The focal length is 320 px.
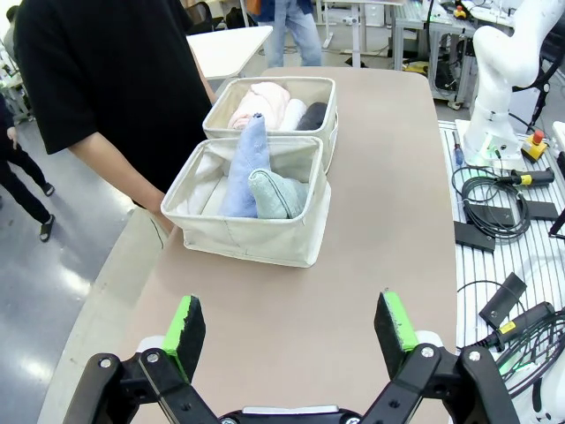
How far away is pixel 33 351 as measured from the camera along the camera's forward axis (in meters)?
1.448

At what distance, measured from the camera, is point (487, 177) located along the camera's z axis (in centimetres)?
82.5

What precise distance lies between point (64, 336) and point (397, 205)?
191.8 cm

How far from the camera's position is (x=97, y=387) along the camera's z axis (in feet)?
0.249

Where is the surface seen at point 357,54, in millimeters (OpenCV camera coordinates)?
(607, -1271, 2254)

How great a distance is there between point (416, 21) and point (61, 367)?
3.126 m

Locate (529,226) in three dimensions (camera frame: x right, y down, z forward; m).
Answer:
(0.673, 0.030, 0.682)

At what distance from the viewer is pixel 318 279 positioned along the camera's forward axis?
56.8 centimetres

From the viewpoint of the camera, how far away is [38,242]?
6.643 ft

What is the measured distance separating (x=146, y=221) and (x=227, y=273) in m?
1.576

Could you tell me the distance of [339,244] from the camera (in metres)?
0.607

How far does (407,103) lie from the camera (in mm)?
868

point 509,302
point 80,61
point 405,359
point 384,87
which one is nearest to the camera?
point 405,359

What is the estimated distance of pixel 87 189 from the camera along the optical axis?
7.552ft

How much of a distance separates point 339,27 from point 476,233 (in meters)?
4.238

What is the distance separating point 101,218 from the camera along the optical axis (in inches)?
81.21

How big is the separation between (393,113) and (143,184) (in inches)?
27.46

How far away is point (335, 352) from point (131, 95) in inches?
25.67

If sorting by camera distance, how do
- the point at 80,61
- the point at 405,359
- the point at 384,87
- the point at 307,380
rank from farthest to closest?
the point at 384,87, the point at 80,61, the point at 307,380, the point at 405,359

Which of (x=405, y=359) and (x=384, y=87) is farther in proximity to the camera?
(x=384, y=87)

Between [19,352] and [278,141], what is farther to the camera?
[19,352]

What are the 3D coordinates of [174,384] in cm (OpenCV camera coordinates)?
(-3.2, 5.0, 8.2)

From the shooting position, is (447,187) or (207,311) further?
(447,187)
